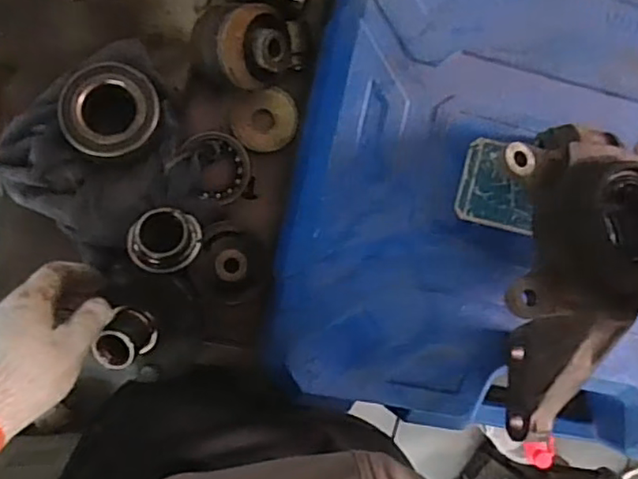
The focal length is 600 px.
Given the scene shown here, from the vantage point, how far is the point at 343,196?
46.9cm

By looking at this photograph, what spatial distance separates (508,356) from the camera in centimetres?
50.0

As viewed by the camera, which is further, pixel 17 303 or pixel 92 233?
pixel 92 233

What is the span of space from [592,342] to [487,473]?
3.423ft

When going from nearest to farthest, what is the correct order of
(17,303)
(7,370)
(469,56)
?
(7,370), (17,303), (469,56)

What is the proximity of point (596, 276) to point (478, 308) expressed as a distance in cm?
11.1

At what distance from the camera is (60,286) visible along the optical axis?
1.488 feet

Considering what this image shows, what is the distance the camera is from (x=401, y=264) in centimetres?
48.3

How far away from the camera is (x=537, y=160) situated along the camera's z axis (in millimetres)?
443

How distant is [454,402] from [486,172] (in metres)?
0.190

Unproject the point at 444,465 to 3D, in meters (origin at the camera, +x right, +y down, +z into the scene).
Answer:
(0.299, 0.539, 1.440)

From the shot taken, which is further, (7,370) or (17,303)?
(17,303)

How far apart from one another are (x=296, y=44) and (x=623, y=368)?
412mm

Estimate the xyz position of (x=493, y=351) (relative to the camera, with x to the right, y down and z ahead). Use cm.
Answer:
(14.5, 9.3, 50.5)

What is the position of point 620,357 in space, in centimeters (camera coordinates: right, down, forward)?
(26.0, 10.1, 52.6)

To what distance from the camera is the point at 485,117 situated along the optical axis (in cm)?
49.2

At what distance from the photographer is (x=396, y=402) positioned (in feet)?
1.585

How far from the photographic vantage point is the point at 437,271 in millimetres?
490

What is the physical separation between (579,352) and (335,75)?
274mm

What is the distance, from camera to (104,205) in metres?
0.509

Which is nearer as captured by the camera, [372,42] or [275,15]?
[372,42]

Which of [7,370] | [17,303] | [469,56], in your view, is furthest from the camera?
[469,56]

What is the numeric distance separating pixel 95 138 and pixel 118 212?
65mm
